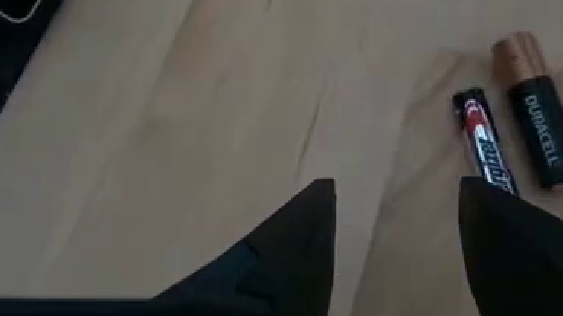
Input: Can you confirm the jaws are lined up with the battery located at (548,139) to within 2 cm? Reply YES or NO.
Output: NO
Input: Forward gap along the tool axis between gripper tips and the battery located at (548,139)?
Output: 3.5 cm
